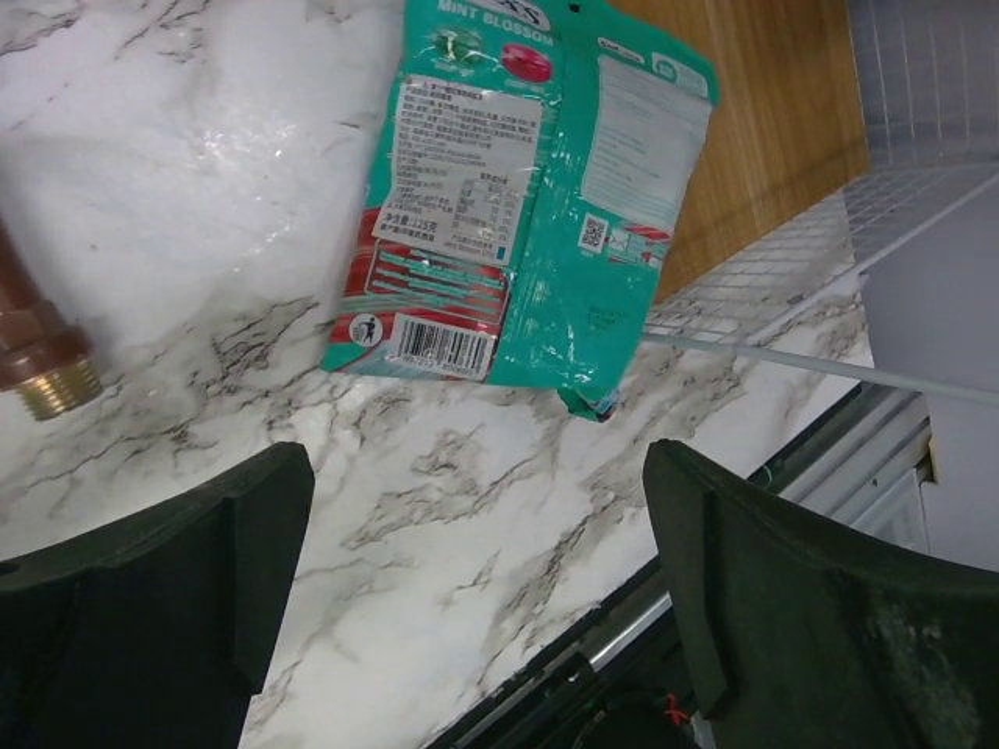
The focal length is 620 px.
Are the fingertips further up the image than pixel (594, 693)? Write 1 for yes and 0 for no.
1.
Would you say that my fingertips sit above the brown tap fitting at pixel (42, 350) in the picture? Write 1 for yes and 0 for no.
0.
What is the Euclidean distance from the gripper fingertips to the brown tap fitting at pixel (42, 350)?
12.9 centimeters from the fingertips.
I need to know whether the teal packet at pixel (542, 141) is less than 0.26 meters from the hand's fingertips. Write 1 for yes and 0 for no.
1
